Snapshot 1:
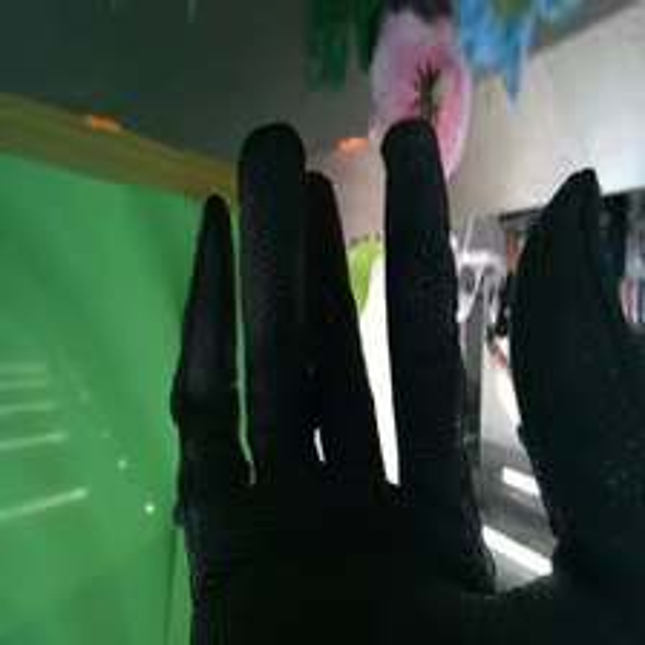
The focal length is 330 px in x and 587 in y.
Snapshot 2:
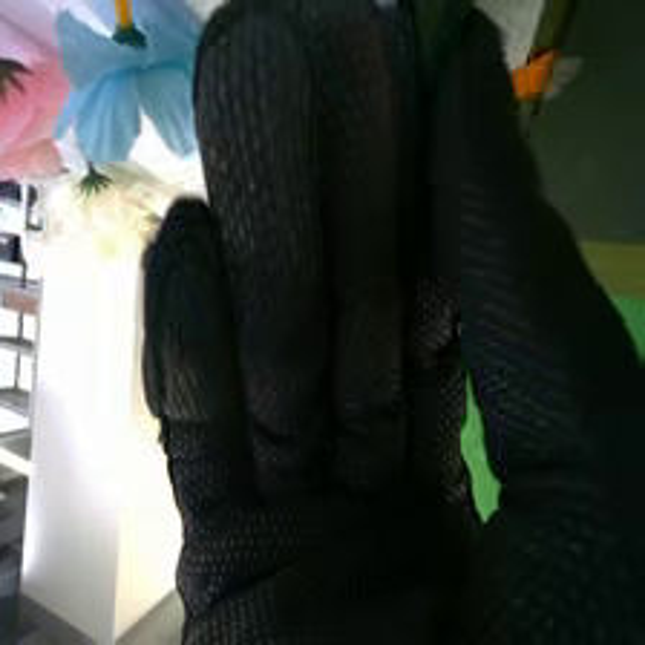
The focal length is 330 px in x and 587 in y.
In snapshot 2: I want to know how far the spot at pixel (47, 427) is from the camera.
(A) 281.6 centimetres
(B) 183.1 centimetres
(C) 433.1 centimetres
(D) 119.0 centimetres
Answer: (A)
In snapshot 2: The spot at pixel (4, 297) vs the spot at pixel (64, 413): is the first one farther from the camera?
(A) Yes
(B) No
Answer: (A)
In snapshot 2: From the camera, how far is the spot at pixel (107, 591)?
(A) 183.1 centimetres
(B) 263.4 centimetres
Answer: (B)
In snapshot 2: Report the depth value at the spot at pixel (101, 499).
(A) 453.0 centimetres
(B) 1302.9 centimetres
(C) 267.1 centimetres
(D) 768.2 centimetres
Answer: (C)
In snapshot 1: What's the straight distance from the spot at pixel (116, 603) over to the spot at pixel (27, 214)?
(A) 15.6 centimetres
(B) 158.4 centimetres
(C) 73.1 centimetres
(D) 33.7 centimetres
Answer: (C)
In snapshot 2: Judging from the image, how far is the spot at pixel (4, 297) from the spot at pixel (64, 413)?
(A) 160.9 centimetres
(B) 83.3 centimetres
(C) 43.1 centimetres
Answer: (A)
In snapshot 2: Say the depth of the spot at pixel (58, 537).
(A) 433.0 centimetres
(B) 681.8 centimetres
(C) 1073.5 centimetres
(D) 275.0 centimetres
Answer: (D)
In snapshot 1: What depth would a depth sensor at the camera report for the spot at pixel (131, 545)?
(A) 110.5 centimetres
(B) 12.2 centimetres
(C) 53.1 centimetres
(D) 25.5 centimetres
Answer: (A)
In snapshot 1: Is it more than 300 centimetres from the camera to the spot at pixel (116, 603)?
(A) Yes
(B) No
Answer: (B)
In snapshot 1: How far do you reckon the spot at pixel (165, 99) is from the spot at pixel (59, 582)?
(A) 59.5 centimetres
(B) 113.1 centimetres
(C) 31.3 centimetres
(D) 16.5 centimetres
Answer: (B)
